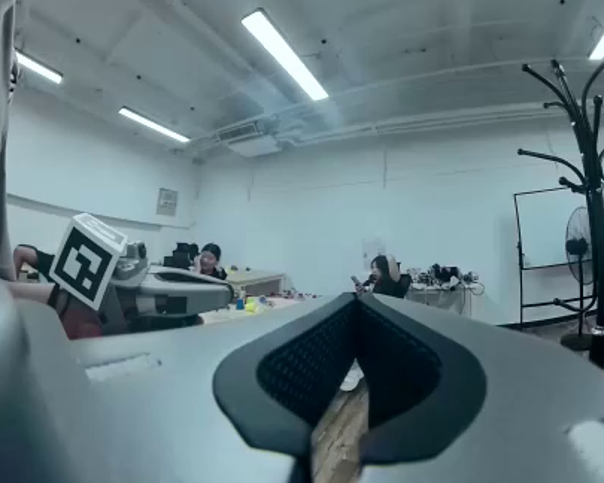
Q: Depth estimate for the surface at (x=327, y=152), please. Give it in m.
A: Roughly 3.37 m.
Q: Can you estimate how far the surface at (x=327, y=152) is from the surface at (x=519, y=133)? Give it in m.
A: Roughly 2.90 m.
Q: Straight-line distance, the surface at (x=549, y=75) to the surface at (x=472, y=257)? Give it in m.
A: Roughly 2.73 m.
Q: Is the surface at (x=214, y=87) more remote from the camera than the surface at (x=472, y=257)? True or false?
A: True.
